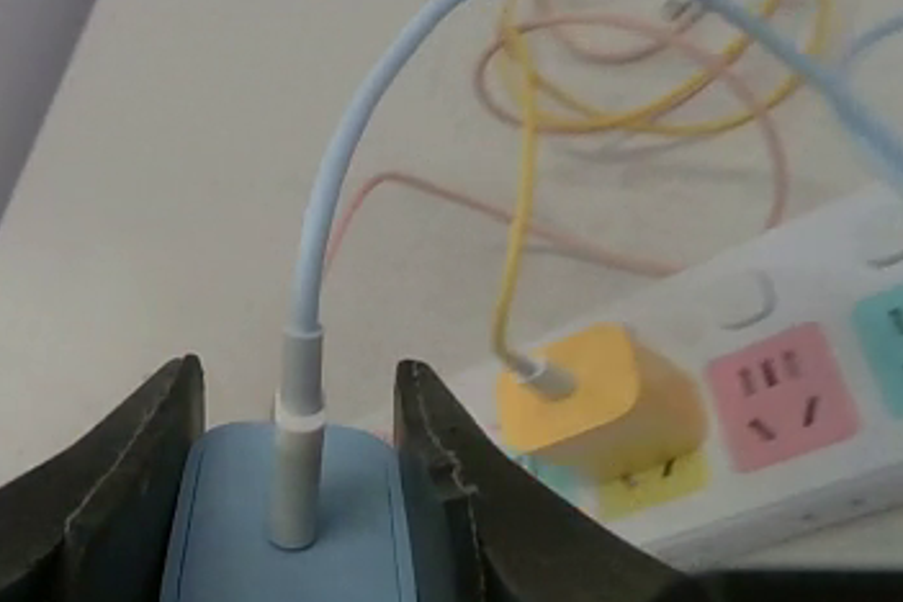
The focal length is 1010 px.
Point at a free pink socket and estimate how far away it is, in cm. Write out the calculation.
Position in the image: (780, 389)
Edge pixels: (722, 422), (839, 375)
Size in the image = sqrt((839 - 722)^2 + (422 - 375)^2) = 126 px
Physical size ≈ 3.3 cm
Depth = focal length * physical size / size in the image = 1010 * 3.3 / 126 = 26.5 cm
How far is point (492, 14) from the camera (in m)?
0.444
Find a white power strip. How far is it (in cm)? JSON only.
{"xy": [875, 364], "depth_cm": 25.7}
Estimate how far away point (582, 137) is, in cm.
38.6
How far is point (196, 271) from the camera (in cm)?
53.4
